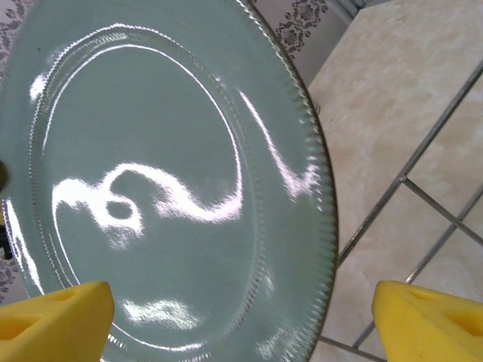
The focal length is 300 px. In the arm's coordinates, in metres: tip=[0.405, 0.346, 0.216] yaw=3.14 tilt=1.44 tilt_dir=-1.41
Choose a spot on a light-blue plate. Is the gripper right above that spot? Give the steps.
Light-blue plate: pixel (163, 151)
Where the gripper would land: (265, 305)
Offset right in the picture ~ -0.007 m
Offset up in the picture ~ 0.058 m
Picture right, in the arm's axes = (cos(yaw), sin(yaw)) = (cos(3.14), sin(3.14)) = (-1.000, 0.002)
Picture up, in the arm's axes = (-sin(yaw), cos(yaw)) = (-0.002, -1.000)
Move = offset right * picture right + offset up * picture up = -0.007 * (-1.000, 0.002) + 0.058 * (-0.002, -1.000) = (0.007, -0.058) m
New position = tip + move = (0.405, 0.346) + (0.007, -0.058) = (0.412, 0.288) m
Length of the move = sqrt(0.007**2 + (-0.058)**2) = 0.058 m
Lined up (within 0.02 m)? 0.058 >= 0.02, so no
